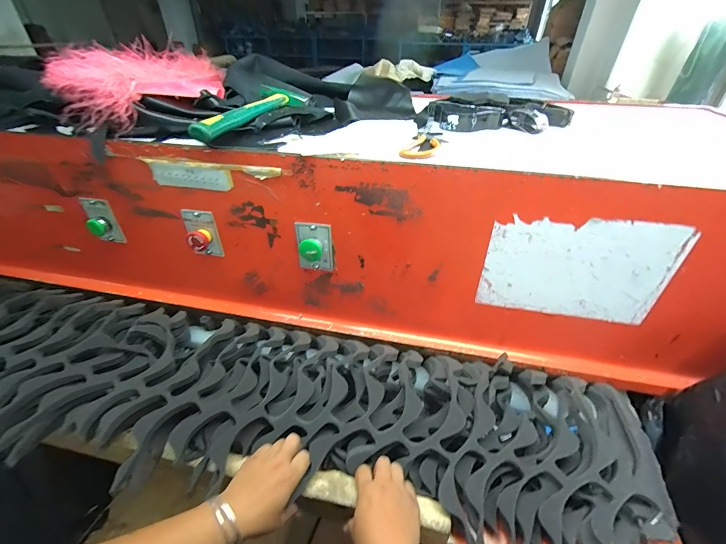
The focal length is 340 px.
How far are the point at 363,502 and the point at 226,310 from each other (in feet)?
1.474

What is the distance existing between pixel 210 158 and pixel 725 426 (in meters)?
0.802

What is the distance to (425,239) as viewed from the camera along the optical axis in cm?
52.2

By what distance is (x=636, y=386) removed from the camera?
572 millimetres

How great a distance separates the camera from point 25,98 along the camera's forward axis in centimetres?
59.1

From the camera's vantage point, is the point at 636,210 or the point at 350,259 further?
the point at 350,259

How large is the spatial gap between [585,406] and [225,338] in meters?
0.622

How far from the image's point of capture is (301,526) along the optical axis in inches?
46.46

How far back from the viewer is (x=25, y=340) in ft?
1.916

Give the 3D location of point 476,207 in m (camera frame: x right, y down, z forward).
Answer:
(0.160, -0.091, 0.473)

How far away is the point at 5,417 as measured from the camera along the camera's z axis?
48.0 centimetres

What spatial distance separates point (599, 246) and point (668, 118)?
454 millimetres

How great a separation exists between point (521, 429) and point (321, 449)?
30.0cm

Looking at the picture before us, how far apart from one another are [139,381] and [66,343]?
18.8 centimetres

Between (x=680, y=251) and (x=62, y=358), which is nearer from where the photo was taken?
(x=680, y=251)

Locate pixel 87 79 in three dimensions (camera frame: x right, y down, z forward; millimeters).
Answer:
(-396, -277, 484)

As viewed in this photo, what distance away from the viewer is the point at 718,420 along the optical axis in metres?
0.443

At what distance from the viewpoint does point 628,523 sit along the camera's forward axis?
441 mm

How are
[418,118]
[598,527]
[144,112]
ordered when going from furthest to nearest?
1. [418,118]
2. [144,112]
3. [598,527]

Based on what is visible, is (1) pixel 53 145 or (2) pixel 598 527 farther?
(1) pixel 53 145

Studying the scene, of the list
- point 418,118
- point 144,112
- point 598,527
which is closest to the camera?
point 598,527

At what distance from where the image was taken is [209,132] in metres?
0.473

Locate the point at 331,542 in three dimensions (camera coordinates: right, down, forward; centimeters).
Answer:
(-10.6, 91.4, 113.8)
